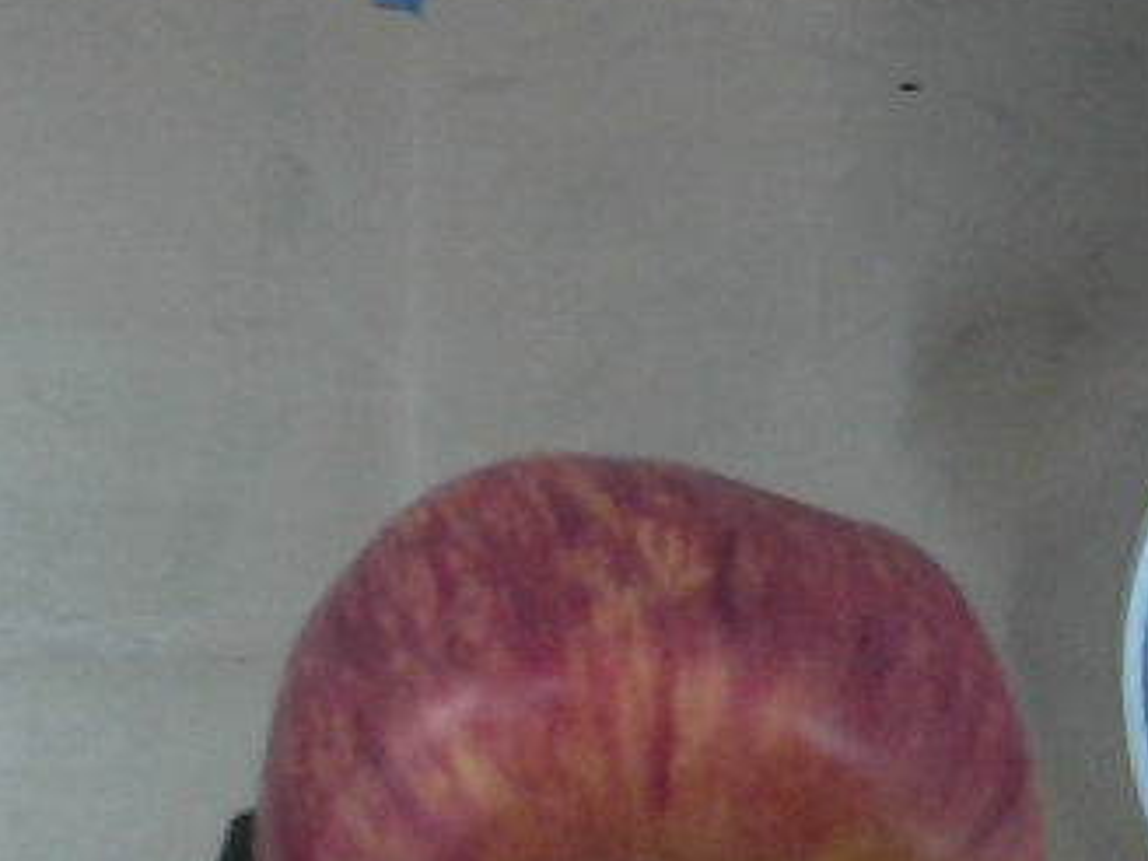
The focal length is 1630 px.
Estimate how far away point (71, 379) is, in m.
0.339
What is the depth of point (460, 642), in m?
0.116
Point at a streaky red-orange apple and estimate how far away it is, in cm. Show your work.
Position in the image: (645, 820)
Edges: (260, 803), (1034, 803)
Apparent size = 1034 - 260 = 774 px
Actual size ~ 5.6 cm
Depth = focal length * actual size / apparent size = 1630 * 5.6 / 774 = 11.8 cm
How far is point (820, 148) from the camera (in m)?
0.342
